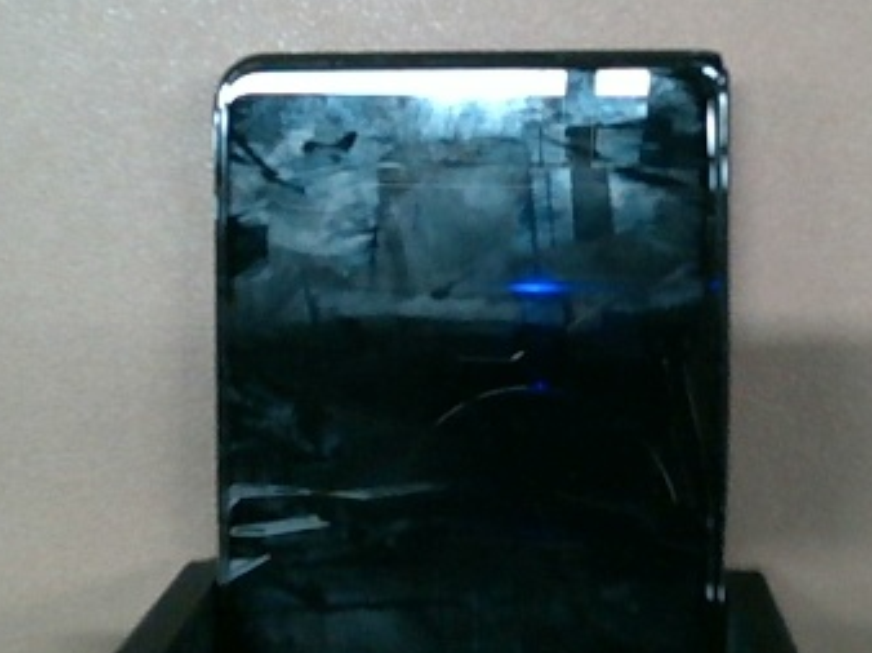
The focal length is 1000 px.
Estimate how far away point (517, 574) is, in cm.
13.6
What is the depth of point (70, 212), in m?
0.148
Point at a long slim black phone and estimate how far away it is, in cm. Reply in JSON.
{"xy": [470, 246], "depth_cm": 13.5}
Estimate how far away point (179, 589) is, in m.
0.141
